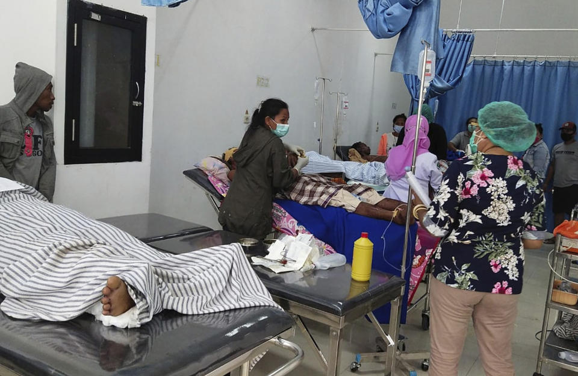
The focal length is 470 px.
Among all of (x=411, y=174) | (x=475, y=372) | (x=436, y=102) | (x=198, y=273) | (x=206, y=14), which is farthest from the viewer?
(x=436, y=102)

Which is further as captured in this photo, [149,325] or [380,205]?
[380,205]

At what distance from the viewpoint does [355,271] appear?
2.05 metres

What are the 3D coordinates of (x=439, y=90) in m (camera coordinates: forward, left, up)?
(5.53, -1.78, 1.15)

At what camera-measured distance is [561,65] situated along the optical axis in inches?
243

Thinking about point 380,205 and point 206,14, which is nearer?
point 380,205

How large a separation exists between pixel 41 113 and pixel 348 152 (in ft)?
13.8

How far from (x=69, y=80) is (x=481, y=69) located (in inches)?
225

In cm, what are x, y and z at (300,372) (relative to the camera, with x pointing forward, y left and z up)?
(248, -6, -98)

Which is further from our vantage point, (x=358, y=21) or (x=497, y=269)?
(x=358, y=21)

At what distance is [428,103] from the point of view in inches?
268

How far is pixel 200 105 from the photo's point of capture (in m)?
4.38

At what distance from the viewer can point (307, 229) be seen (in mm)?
3246

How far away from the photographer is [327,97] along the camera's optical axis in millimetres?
6434

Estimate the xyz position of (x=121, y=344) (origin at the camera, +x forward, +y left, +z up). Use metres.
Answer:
(1.33, 0.48, -0.44)

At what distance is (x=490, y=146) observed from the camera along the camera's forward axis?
190cm

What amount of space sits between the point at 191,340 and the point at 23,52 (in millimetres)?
2001

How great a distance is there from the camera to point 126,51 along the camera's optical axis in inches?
115

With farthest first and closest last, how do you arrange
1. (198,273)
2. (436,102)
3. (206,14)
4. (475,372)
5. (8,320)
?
(436,102)
(206,14)
(475,372)
(198,273)
(8,320)

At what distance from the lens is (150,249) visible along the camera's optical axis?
195 cm

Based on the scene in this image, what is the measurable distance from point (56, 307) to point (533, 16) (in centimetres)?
782

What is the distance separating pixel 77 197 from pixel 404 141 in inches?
86.5

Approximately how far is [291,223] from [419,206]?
1.30m
